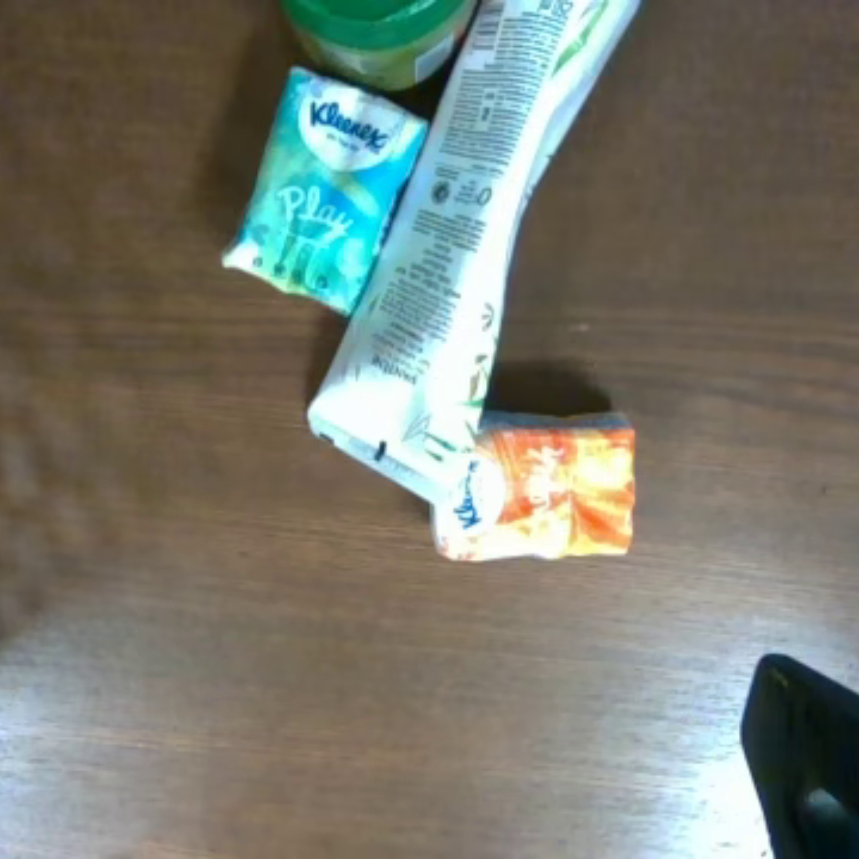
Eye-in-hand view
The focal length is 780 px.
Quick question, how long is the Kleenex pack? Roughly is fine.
approximately 8 centimetres
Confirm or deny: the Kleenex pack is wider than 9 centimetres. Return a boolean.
false
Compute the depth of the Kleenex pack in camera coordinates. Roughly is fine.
approximately 27 centimetres
